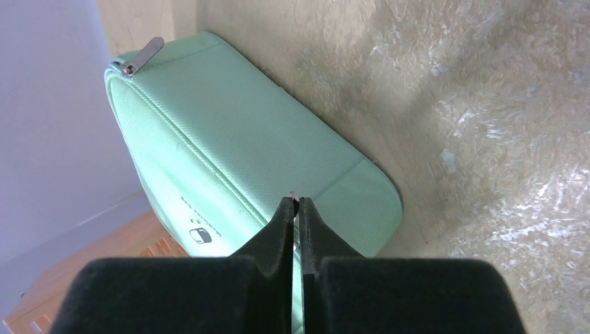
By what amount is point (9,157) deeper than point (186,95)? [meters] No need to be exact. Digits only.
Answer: 0.37
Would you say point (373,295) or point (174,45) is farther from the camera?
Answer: point (174,45)
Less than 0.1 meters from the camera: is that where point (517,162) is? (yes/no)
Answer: no
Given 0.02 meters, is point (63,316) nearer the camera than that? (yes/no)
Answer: no
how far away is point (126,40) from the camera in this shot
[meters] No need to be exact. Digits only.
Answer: 0.43
